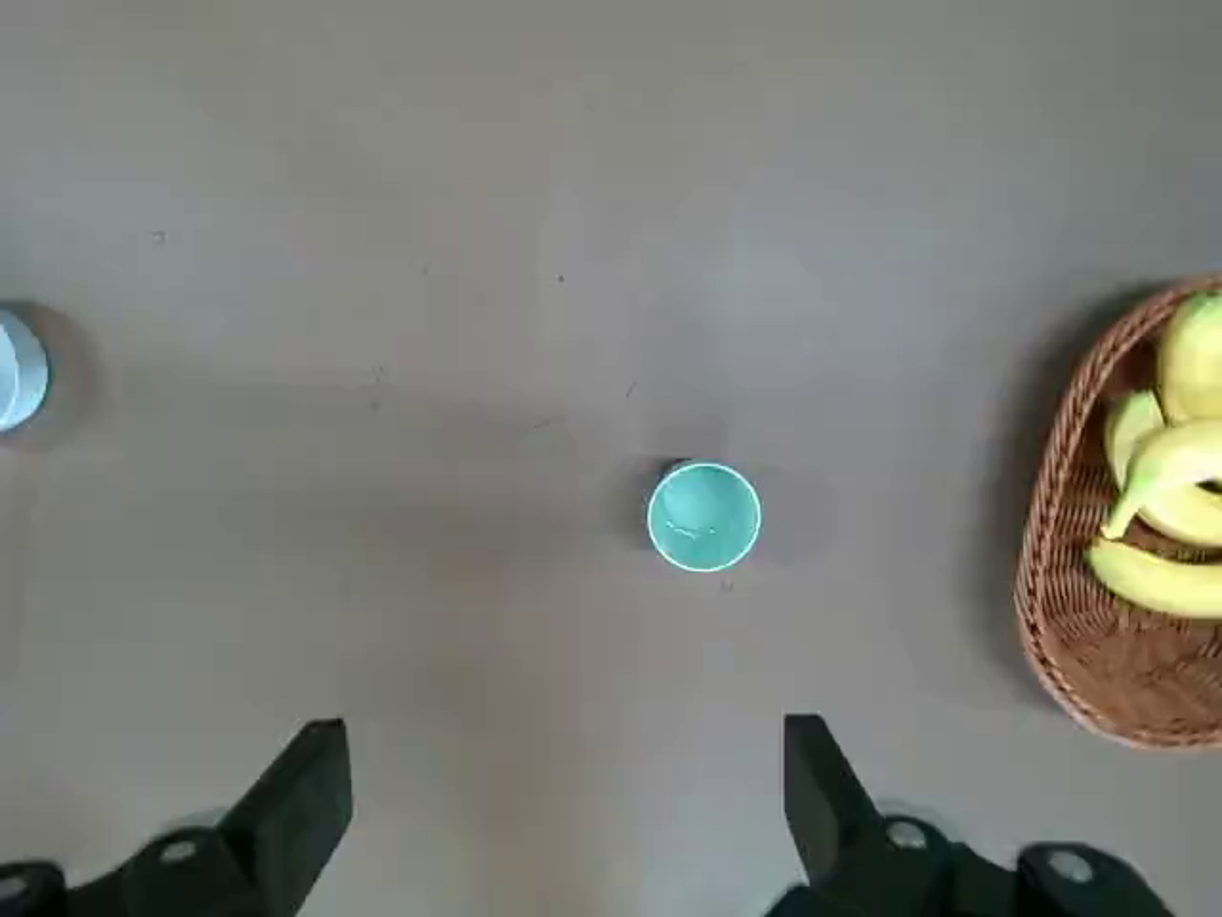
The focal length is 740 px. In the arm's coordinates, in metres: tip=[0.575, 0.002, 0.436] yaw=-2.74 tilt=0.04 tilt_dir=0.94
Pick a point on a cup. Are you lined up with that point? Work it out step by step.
Cup: at (703, 516)
Spot straight below the gripper: (622, 456)
Error right in the image: about 0.063 m
Error up in the image: about -0.044 m
Image right, in the arm's axes = (cos(yaw), sin(yaw)) = (cos(-2.74), sin(-2.74)) = (-0.920, -0.391)
Image up, in the arm's axes = (-sin(yaw), cos(yaw)) = (0.391, -0.920)
Move = error right * image right + error up * image up = 0.063 * (-0.920, -0.391) + (-0.044) * (0.391, -0.920) = (-0.075, 0.016) m
Target = tip + move = (0.575, 0.002) + (-0.075, 0.016) = (0.500, 0.018) m
Distance to move = sqrt((-0.075)^2 + 0.016^2) = 0.077 m
Lined up (within 0.02 m)? 0.077 >= 0.02, so no
